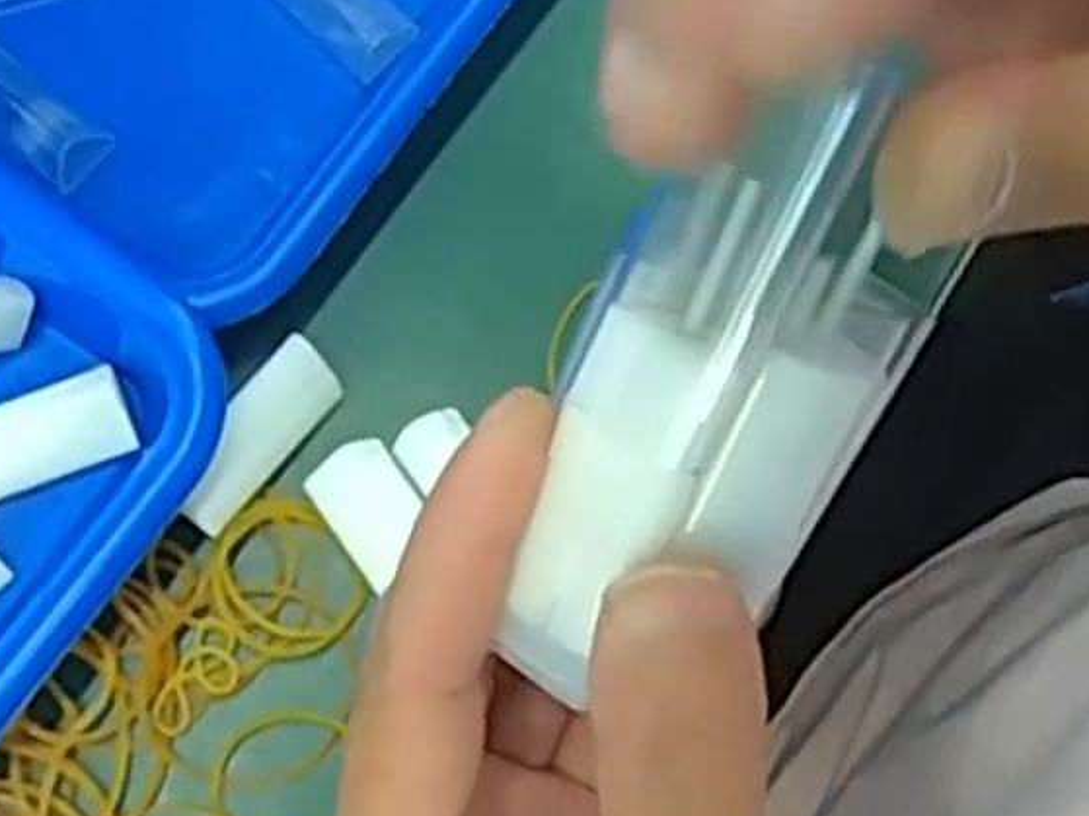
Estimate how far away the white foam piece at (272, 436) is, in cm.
32.7
